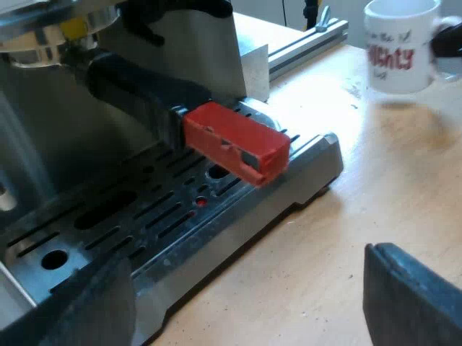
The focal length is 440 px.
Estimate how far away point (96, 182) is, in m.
0.375
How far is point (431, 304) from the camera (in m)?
0.083
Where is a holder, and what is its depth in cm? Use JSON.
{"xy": [137, 90], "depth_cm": 20.6}
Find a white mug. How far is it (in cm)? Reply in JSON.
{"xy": [401, 47], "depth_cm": 49.6}
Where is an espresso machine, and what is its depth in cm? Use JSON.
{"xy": [43, 137], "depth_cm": 32.9}
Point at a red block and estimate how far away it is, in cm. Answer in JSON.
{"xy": [234, 140], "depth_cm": 17.6}
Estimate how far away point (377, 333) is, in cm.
11.1
